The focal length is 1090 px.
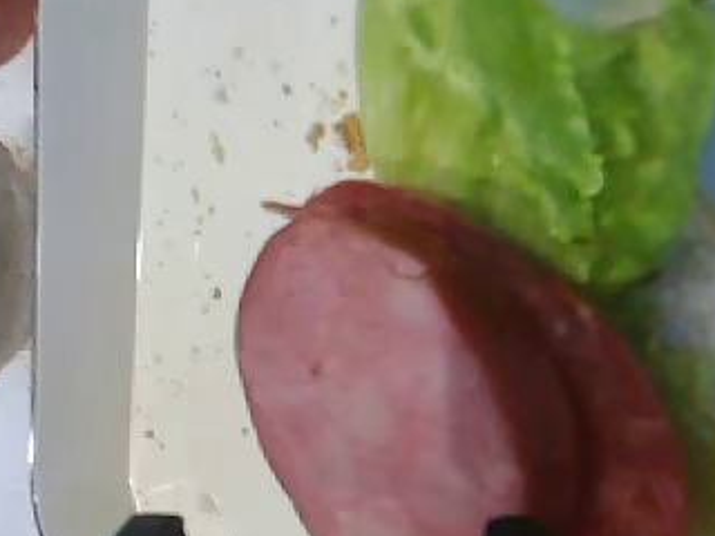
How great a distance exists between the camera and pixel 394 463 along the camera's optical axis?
0.154m

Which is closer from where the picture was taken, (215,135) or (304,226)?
(304,226)

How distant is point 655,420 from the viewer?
141 millimetres

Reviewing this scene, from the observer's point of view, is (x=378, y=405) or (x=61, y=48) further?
(x=61, y=48)

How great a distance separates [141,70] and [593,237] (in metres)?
0.149

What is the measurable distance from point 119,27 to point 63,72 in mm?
17

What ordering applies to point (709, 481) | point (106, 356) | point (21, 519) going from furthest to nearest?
1. point (21, 519)
2. point (106, 356)
3. point (709, 481)

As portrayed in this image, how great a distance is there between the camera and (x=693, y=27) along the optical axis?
0.142 meters

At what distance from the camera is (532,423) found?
0.141 meters

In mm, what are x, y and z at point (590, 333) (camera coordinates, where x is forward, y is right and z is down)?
(144, 31, 9)

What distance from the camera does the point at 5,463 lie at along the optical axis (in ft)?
1.163

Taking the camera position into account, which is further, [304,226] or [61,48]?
[61,48]

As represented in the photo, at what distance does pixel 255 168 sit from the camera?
238 mm

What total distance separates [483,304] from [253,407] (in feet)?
0.172

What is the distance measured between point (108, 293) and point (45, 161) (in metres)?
0.038

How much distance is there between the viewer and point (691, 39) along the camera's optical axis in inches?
5.56

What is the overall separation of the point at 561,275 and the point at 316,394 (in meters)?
0.042

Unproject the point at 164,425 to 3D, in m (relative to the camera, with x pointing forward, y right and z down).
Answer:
(0.279, -0.050, 0.041)

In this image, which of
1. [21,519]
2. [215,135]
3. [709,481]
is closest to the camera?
[709,481]

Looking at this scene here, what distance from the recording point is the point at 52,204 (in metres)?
0.260

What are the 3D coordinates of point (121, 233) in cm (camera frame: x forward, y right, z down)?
(27.1, -5.9, -0.9)

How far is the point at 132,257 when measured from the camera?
10.82 inches

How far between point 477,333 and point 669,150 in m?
0.033
